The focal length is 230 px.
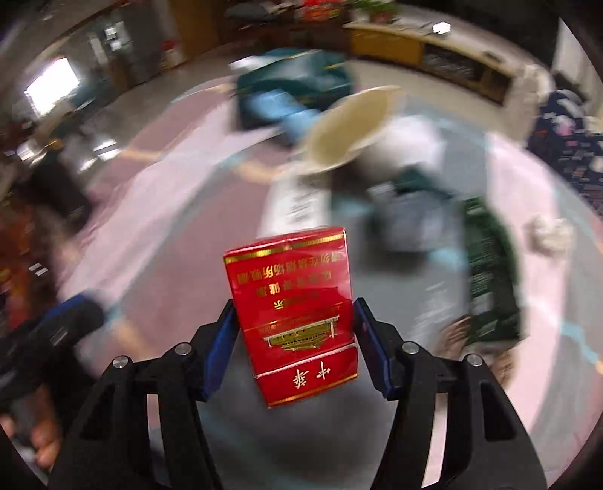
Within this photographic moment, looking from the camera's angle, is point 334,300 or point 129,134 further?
point 129,134

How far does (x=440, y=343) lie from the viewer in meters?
0.130

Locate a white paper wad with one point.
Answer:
[548, 233]

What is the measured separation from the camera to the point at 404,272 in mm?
160

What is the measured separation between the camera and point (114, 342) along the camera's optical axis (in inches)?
5.93

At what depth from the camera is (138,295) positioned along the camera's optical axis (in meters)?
0.174

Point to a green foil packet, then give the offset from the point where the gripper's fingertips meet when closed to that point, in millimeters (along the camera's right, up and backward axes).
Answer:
(490,271), offset (145, 16, -1)

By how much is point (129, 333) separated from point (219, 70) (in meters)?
2.830

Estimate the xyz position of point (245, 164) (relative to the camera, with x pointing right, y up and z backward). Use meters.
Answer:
(-0.056, 0.085, -0.232)

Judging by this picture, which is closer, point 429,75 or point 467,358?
point 467,358

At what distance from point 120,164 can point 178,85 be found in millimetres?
2665

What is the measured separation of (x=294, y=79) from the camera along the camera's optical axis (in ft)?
0.738

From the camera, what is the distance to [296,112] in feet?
0.721

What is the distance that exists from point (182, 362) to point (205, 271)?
0.119 m

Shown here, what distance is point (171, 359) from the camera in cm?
6.7

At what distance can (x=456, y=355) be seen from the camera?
12.3 centimetres

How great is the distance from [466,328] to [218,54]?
12.949 ft

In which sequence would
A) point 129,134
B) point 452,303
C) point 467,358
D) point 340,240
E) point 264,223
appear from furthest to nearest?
point 129,134, point 264,223, point 452,303, point 340,240, point 467,358

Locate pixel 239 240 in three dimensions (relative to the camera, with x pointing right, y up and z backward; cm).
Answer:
(-4.9, 0.4, -18.9)
